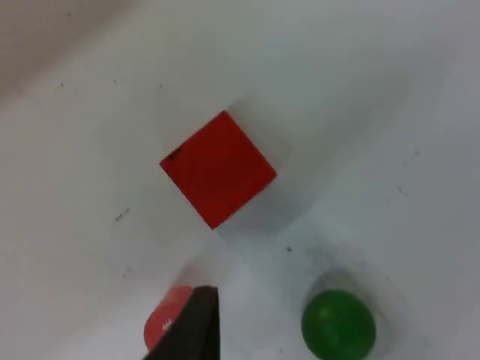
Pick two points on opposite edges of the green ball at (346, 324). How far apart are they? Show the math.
Real span ~ 4.2 cm
Edge pixels: (301, 324), (374, 324)
Span in pixels = 374 - 301 = 73 px
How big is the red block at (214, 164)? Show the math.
Real span ~ 4.8 cm
Edge pixels: (191, 136), (245, 203)
Span in pixels = sqrt((245 - 191)**2 + (203 - 136)**2) = 86 px
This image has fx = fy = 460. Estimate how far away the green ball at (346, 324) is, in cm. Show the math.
Distance = focal length * real span / span in pixels = 460 * 4.2 / 73 = 26.5 cm
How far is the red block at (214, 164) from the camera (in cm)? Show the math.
Distance = focal length * real span / span in pixels = 460 * 4.8 / 86 = 25.7 cm
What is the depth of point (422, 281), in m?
0.303
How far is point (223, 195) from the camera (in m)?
0.253
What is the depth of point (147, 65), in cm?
30.9
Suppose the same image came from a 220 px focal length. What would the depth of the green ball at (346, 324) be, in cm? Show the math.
Distance = focal length * real span / span in pixels = 220 * 4.2 / 73 = 12.7 cm
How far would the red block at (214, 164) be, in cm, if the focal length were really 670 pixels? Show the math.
Distance = focal length * real span / span in pixels = 670 * 4.8 / 86 = 37.4 cm
